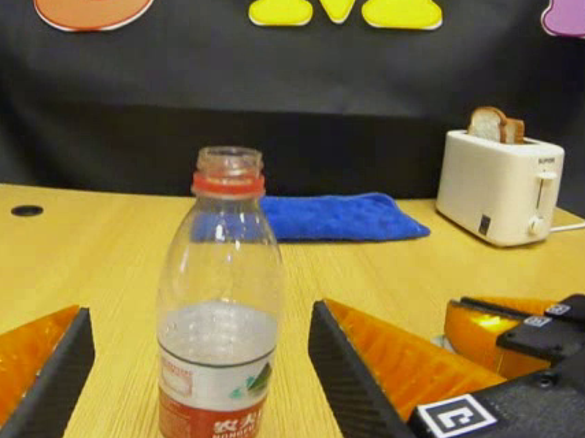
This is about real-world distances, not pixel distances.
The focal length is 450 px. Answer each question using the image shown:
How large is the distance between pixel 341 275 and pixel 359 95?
0.36 metres

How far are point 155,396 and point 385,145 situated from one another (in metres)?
0.59

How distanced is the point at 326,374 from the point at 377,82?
25.42 inches

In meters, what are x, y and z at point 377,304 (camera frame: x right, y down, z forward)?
(0.089, 0.101, 0.440)

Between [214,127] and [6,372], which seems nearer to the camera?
[6,372]

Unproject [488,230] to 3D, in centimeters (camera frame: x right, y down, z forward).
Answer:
(27.8, 3.0, 58.1)

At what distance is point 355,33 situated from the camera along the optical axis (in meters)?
0.66

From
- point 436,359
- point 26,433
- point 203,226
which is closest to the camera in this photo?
point 26,433

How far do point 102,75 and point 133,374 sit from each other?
59.4 cm

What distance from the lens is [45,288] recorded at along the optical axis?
0.40 meters

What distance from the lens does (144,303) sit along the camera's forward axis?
406 mm

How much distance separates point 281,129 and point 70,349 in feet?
2.06

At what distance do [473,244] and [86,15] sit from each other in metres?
0.77

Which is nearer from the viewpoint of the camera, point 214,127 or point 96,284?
point 96,284

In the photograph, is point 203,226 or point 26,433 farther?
point 203,226

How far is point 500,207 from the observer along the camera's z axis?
558 millimetres

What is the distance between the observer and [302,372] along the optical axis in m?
0.33

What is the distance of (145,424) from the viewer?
0.25m

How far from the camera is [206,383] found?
7.06 inches

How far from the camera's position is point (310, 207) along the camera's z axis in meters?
0.66

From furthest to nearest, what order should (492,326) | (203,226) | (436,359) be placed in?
(492,326) → (203,226) → (436,359)

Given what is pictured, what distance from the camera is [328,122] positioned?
70.6 cm

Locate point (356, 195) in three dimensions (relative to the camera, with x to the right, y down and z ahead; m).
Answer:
(0.114, -0.045, 0.770)
